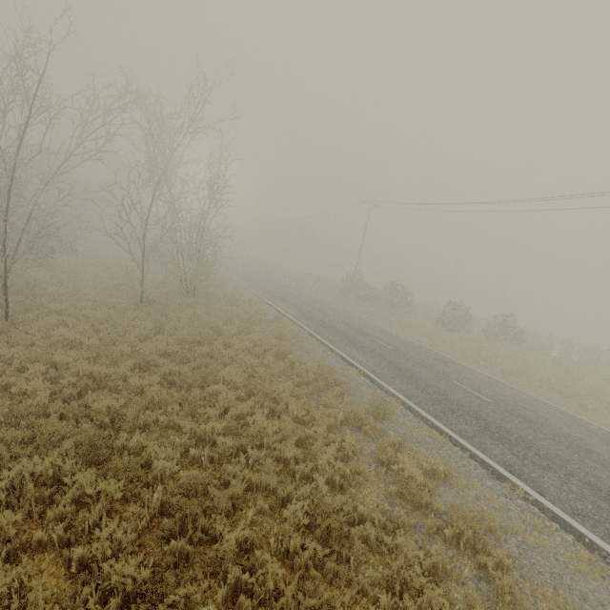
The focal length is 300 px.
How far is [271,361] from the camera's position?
1259cm

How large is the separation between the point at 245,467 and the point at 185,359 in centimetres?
520

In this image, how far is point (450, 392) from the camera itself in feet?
39.2

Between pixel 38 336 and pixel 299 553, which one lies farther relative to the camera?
pixel 38 336

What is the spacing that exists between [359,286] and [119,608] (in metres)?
34.4

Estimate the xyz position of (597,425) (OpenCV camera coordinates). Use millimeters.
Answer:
(11000, 4540, 11484)

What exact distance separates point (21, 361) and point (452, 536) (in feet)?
38.3

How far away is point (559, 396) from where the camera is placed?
14.8 meters

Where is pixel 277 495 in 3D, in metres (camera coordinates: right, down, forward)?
(-0.51, 3.57, 5.72)

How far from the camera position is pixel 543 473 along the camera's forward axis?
770 centimetres

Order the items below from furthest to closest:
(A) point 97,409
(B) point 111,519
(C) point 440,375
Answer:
(C) point 440,375 > (A) point 97,409 > (B) point 111,519

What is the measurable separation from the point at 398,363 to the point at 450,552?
9.52 m

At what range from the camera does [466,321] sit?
84.7ft

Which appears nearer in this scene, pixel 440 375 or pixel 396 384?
pixel 396 384

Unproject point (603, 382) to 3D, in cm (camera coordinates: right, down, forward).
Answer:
(1698, 441, 1733)

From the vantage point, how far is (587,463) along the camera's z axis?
27.6ft

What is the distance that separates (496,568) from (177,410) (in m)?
7.29

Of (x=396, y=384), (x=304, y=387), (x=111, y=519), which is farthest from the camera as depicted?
(x=396, y=384)

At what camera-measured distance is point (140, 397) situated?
817 cm

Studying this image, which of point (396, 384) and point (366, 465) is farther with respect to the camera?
point (396, 384)
